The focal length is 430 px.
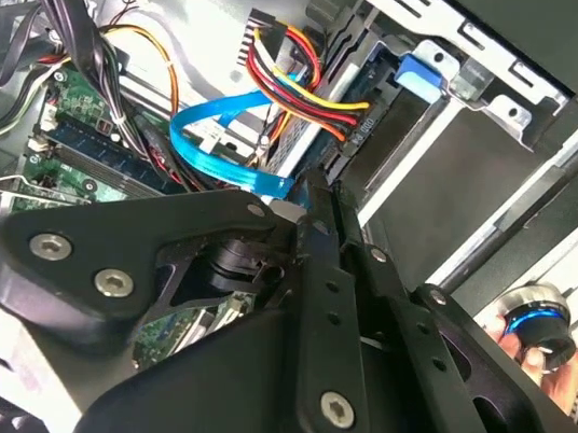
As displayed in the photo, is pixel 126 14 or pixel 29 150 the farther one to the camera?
pixel 29 150

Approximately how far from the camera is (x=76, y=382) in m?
0.062

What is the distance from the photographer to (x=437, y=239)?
0.755ft

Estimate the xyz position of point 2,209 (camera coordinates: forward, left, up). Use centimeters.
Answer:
(32.4, 21.7, 0.5)

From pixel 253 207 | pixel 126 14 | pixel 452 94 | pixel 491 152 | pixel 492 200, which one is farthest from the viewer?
pixel 126 14

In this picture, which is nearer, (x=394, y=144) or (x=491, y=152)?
(x=394, y=144)

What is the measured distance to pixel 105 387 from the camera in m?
0.064

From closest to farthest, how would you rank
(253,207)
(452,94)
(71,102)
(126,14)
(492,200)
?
1. (253,207)
2. (452,94)
3. (492,200)
4. (126,14)
5. (71,102)

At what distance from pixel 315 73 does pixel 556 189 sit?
0.393 ft

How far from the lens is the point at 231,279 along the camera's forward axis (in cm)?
10.8

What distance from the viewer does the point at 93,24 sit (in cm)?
20.3

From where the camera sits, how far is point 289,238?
0.117 m

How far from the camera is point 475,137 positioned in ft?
0.797

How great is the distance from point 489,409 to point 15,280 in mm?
99

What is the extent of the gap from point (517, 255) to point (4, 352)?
0.170 m

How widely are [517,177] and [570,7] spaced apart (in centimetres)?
7.6

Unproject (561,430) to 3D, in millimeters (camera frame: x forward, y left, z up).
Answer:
(84, -55, -43)

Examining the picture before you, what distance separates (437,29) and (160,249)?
0.108 meters

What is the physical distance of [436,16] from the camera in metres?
0.130

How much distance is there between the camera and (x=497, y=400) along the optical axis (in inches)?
3.74

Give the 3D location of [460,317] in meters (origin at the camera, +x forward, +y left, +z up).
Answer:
(0.113, -0.046, -0.027)

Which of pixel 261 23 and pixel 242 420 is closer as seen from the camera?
pixel 242 420

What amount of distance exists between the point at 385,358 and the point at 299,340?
0.086ft
